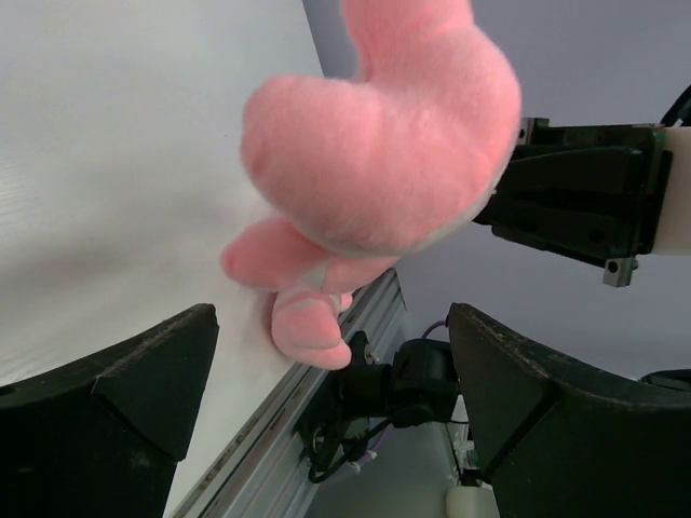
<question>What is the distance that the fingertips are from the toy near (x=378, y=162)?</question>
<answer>5.9 cm</answer>
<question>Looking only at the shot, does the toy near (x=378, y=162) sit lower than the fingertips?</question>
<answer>no</answer>
